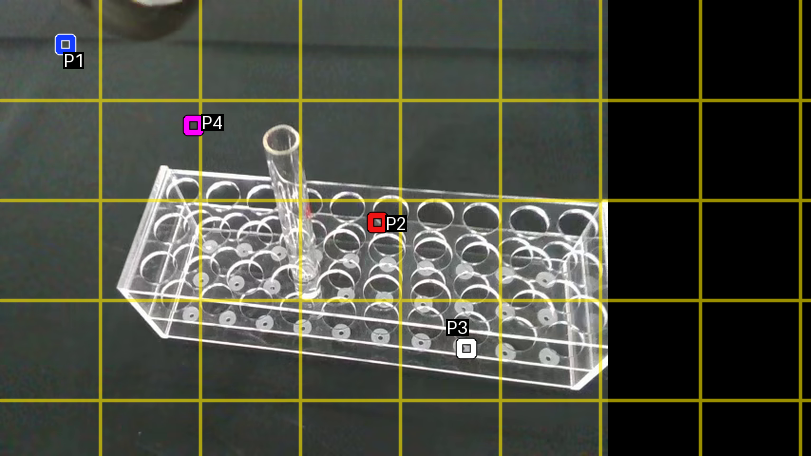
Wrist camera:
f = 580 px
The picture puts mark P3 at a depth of 341 mm.
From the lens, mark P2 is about 315 mm away.
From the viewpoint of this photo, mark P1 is 519 mm away.
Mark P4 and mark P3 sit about 263 mm from each other.
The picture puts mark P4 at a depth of 456 mm.
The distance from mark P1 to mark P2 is 362 mm.
